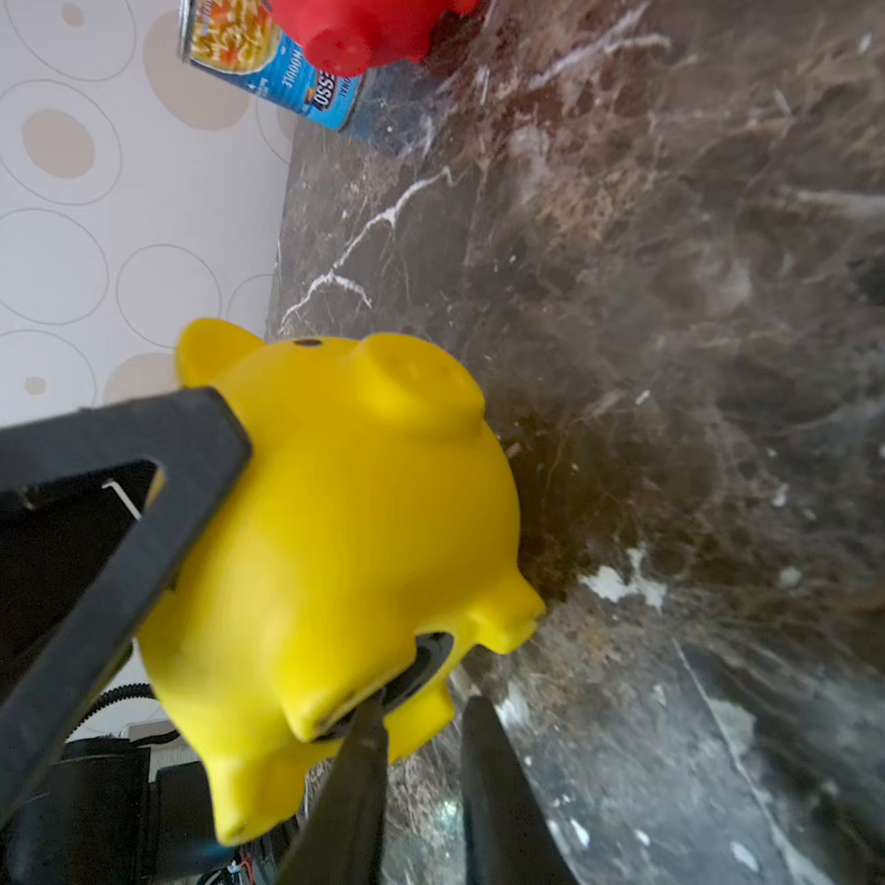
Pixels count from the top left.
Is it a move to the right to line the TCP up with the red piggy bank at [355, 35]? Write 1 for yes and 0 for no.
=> 0
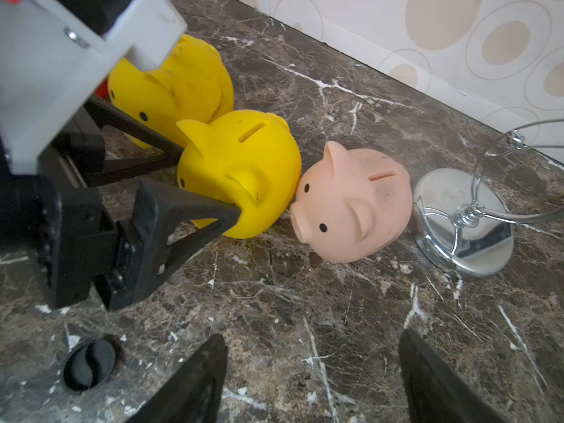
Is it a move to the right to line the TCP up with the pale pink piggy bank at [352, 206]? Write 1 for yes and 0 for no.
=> 1
